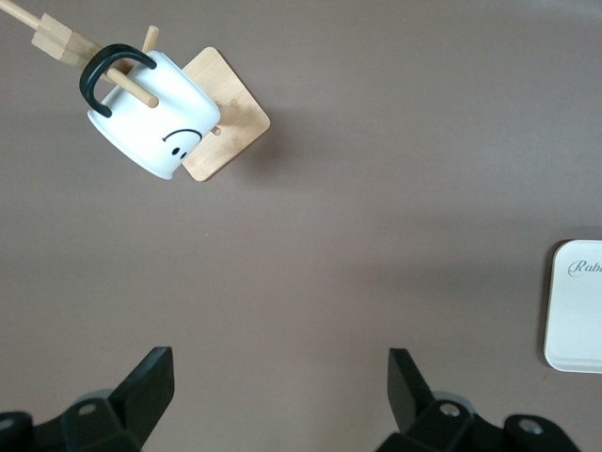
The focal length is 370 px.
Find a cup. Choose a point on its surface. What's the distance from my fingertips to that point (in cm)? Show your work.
Where the fingertips would meet: pixel (281, 367), depth ≈ 16.4 cm
Cup: pixel (157, 137), depth ≈ 30.4 cm
Ahead = object depth − fingertip depth = 30.4 − 16.4 = 14.0 cm
Right of the fingertips ≈ -11.2 cm
Down from the fingertips ≈ -14.0 cm
Distance = √(ahead² + right² + down²) = √(14.0² + (-11.2)² + (-14.0)²) = 22.7 cm
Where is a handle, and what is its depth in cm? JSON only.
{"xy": [114, 52], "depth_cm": 27.5}
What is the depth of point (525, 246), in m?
0.59
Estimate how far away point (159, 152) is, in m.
0.31
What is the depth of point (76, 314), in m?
0.67
